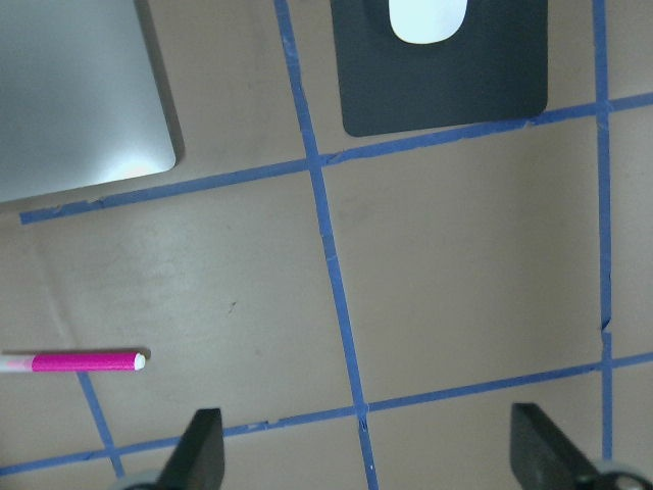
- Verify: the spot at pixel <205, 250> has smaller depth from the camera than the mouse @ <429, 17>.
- No.
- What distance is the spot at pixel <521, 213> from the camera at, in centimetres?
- Around 40.7 centimetres.
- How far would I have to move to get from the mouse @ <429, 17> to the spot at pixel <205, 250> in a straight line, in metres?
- Around 0.256 metres.
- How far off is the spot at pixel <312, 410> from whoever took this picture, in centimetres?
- Around 45.6 centimetres.
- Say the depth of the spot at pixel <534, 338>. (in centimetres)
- Around 44.1 centimetres.
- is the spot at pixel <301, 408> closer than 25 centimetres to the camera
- No.
